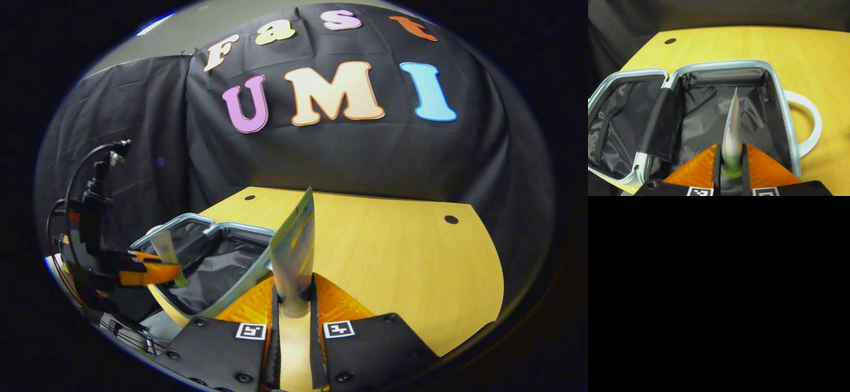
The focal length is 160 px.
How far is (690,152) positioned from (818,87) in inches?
13.86

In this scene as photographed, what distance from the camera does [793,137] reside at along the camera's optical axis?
0.207 m

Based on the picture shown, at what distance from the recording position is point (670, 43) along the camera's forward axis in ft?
1.984

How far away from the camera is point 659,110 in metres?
0.269

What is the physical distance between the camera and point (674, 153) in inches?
10.41

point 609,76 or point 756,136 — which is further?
point 609,76

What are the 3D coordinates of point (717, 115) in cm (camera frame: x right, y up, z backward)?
(-0.4, -4.0, -31.6)

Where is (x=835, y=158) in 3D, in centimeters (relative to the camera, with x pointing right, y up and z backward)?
(21.3, -14.0, -21.1)

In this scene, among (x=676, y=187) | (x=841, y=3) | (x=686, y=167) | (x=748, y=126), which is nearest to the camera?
(x=676, y=187)

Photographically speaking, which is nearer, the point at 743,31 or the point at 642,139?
the point at 642,139

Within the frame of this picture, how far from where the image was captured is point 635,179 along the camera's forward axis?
0.182 metres

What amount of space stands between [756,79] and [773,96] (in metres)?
0.074

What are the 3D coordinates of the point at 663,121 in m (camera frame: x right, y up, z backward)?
(-0.100, -0.048, -0.263)

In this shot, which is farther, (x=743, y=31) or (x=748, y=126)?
(x=743, y=31)

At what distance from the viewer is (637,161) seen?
0.653ft

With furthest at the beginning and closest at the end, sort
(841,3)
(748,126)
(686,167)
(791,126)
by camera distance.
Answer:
(841,3) → (748,126) → (791,126) → (686,167)

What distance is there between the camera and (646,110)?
0.316 metres

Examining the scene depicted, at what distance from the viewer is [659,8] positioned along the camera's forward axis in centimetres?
59.5

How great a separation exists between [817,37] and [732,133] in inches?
26.13

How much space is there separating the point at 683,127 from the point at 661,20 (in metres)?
0.659

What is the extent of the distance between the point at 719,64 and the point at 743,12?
43.1 cm

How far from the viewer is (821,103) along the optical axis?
310mm

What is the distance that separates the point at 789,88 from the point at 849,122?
0.595 ft
